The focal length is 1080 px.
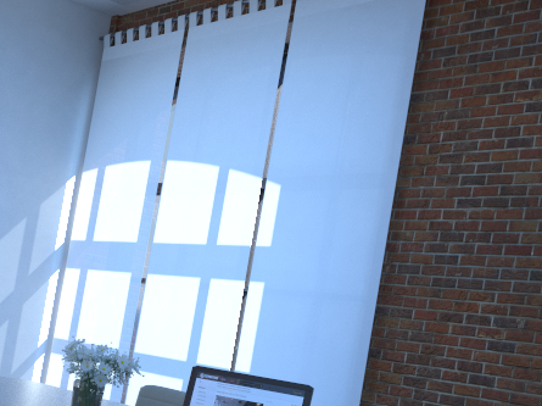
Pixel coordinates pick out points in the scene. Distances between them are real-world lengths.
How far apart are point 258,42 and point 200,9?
1.06 meters

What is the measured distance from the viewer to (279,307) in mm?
7165

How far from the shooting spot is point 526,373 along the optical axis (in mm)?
5719

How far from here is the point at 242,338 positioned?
738 centimetres

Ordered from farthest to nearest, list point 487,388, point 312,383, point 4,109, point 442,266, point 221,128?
point 4,109 > point 221,128 > point 312,383 > point 442,266 > point 487,388

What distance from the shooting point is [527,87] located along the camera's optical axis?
6.17m

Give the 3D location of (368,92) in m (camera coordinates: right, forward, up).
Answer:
(0.61, 7.00, 0.69)

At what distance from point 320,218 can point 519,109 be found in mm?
1498

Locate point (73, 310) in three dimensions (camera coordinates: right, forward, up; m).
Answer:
(-1.69, 9.14, -0.91)

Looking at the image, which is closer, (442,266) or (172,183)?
(442,266)

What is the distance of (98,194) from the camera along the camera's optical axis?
924 cm

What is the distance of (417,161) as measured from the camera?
262 inches

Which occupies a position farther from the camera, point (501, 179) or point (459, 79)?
point (459, 79)

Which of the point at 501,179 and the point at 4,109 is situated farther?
the point at 4,109

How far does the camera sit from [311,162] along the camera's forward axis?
726 cm

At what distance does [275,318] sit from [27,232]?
304 cm

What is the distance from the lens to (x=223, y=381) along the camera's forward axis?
125 inches

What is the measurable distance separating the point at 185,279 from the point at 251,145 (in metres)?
1.12

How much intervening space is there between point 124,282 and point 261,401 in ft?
18.5

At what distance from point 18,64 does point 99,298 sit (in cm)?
213

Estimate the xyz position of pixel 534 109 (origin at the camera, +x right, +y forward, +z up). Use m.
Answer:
(1.42, 6.10, 0.50)

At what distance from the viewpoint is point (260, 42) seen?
7979 mm

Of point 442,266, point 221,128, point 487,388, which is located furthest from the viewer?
point 221,128
